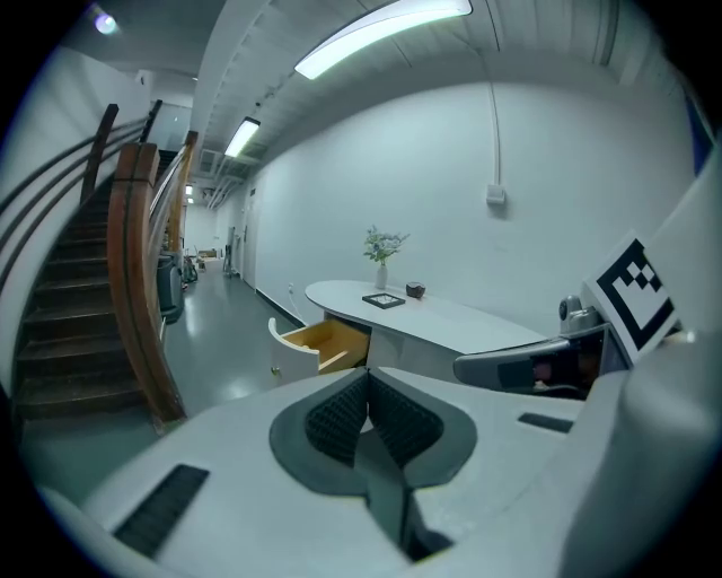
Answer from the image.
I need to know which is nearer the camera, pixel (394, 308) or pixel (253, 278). Pixel (394, 308)
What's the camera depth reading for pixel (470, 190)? 733 millimeters
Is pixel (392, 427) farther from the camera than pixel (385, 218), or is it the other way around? Pixel (385, 218)
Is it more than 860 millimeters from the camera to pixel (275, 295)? Yes
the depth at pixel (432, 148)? 816 millimeters
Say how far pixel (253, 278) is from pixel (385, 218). 2571 millimeters
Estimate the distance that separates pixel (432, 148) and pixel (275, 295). 2200 millimeters
